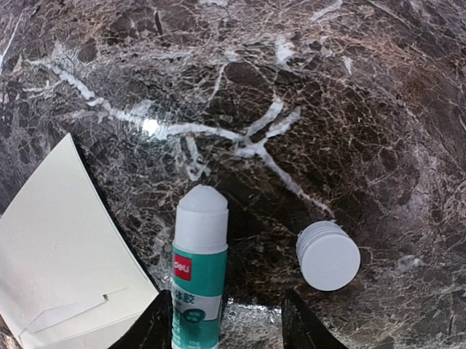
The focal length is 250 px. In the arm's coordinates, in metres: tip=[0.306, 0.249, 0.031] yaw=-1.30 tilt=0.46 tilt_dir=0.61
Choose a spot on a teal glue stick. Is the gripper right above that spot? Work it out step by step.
Teal glue stick: at (199, 243)
Where the gripper would land: (233, 282)
Offset right in the picture ≈ -0.009 m
Offset up in the picture ≈ 0.026 m
Picture right, in the arm's axes = (cos(yaw), sin(yaw)) = (cos(-1.30), sin(-1.30)) = (0.267, -0.964)
Picture up, in the arm's axes = (-sin(yaw), cos(yaw)) = (0.964, 0.267)
Move = offset right × picture right + offset up × picture up = -0.009 × (0.267, -0.964) + 0.026 × (0.964, 0.267) = (0.023, 0.016) m
Goal = tip + move = (0.306, 0.249) + (0.023, 0.016) = (0.329, 0.265) m
Distance to move = √(0.023² + 0.016²) = 0.028 m
Lined up (within 0.02 m)? 0.028 ≥ 0.02, so no
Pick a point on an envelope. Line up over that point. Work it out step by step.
Envelope: at (75, 285)
Where the gripper would land: (233, 282)
Offset right in the picture ≈ -0.102 m
Offset up in the picture ≈ -0.019 m
Picture right, in the arm's axes = (cos(yaw), sin(yaw)) = (cos(-1.30), sin(-1.30)) = (0.267, -0.964)
Picture up, in the arm's axes = (-sin(yaw), cos(yaw)) = (0.964, 0.267)
Move = offset right × picture right + offset up × picture up = -0.102 × (0.267, -0.964) + (-0.019) × (0.964, 0.267) = (-0.046, 0.093) m
Goal = tip + move = (0.306, 0.249) + (-0.046, 0.093) = (0.260, 0.342) m
Distance to move = √((-0.046)² + 0.093²) = 0.104 m
Lined up to begin with (within 0.02 m)? 0.104 ≥ 0.02, so no
